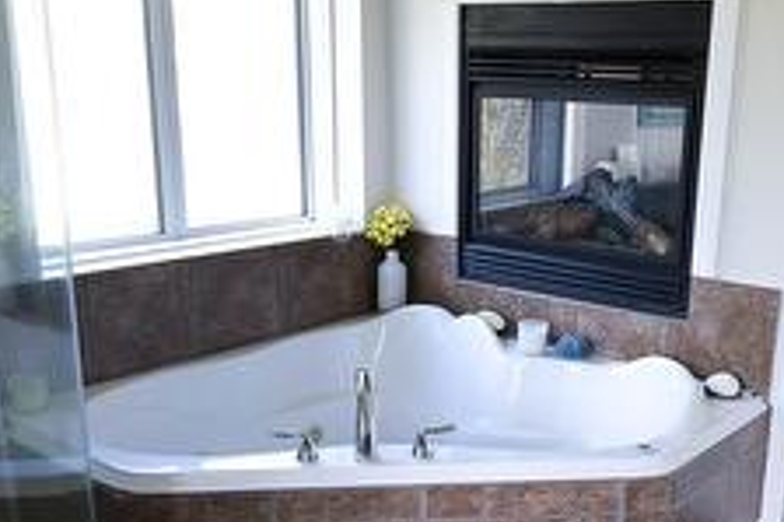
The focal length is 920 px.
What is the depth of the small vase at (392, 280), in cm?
354.9
